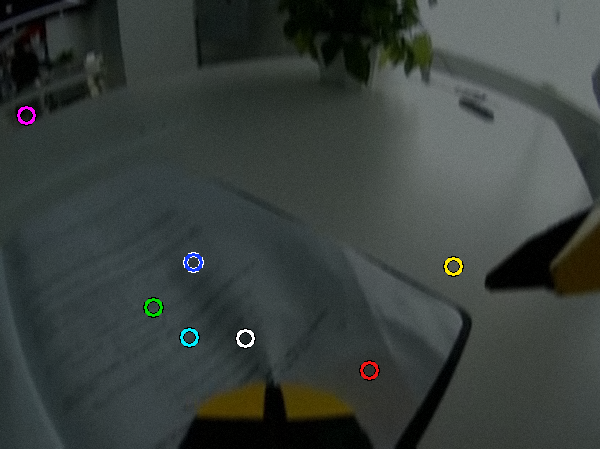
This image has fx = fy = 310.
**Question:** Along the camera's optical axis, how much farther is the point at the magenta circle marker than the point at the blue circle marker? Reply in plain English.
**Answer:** Seen from the camera, the point at the magenta circle marker lies further off than the point at the blue circle marker by about 244.9 cm.

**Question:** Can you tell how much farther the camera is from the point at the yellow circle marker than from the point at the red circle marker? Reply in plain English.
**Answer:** Measured from the camera, the point at the yellow circle marker sits behind the point at the red circle marker by 7.5 cm.

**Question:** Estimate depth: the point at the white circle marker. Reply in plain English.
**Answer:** The point at the white circle marker sits 13.3 cm from the camera.

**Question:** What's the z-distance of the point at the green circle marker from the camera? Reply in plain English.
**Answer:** The distance between the lens and the point at the green circle marker is 14.2 cm.

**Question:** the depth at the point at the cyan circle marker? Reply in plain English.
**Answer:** From the viewpoint of this photo, the point at the cyan circle marker is 13.0 cm away.

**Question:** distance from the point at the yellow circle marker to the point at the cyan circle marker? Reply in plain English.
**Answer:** The real-world distance between the point at the yellow circle marker and the point at the cyan circle marker is approximately 17.7 cm.

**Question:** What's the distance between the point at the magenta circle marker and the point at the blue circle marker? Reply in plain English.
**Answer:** The vector from the point at the magenta circle marker to the point at the blue circle marker has a length of 456.5 cm.

